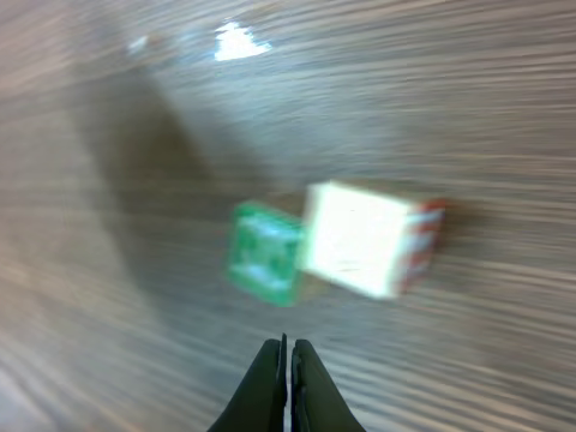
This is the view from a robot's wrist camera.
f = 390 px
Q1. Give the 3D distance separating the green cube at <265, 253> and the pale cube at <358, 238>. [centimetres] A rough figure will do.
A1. Around 3 cm

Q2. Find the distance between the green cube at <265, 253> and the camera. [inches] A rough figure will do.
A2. Around 5 in

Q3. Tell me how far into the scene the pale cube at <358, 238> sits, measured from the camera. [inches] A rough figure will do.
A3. Around 4 in

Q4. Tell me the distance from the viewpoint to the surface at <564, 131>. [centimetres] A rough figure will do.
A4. Around 11 cm

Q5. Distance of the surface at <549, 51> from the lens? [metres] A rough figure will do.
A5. Around 0.11 m

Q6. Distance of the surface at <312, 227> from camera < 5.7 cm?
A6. No

